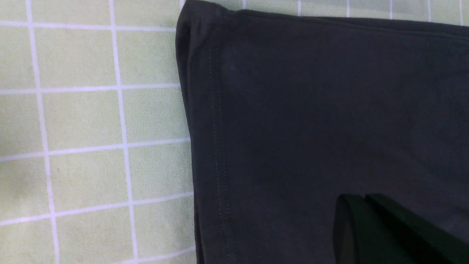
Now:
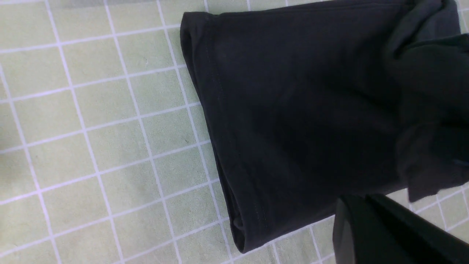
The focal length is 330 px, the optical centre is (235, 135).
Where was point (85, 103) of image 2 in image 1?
[133, 111]
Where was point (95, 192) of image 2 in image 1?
[123, 226]
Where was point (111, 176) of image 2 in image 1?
[147, 208]
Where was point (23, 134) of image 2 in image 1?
[47, 138]
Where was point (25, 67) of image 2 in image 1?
[66, 50]
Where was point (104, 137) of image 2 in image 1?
[147, 158]
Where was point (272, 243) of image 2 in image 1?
out of view
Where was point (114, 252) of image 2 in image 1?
out of view
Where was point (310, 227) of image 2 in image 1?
out of view
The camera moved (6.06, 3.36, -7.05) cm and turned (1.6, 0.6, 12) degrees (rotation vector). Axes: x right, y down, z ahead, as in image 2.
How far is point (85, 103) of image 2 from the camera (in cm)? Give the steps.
In image 1: (133, 111)
Lens distortion: small
With the camera's turn undone = (133, 111) rotated by (-1.6, -0.6, -12) degrees = (127, 142)
Disparity in x = 127 - 85 = 42 px
Pixels from centre = 127 - 235 = -108 px
Depth = (focal length * move right - pixels from centre * move ahead) / disparity = (330 * 6.06 - (-108) * (-7.05)) / 42 = (1999.8 - 761.4) / 42 = 1238.4 / 42 = 29.5 cm
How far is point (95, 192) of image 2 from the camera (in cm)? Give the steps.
In image 1: (123, 226)
Lens distortion: small
With the camera's turn undone = (123, 226) rotated by (-1.6, -0.6, -12) degrees = (141, 258)
Disparity in y = 258 - 192 = 66 px
Pixels from centre = 258 - 135 = 123 px
Depth = (focal length * move down - pixels from centre * move ahead) / disparity = (330 * 3.36 - 123 * (-7.05)) / 66 = (1108.8 - (-867.15)) / 66 = 1975.95 / 66 = 29.9 cm
